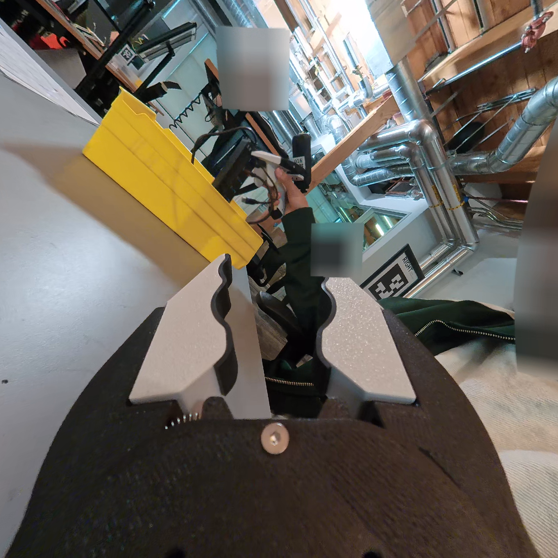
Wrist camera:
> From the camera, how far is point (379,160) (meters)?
3.04 metres
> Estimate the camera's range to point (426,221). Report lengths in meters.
3.12 metres
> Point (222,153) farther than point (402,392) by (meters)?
1.58 metres
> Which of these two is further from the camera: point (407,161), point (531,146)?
Point (407,161)
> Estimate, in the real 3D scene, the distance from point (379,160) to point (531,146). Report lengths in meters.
1.49 metres
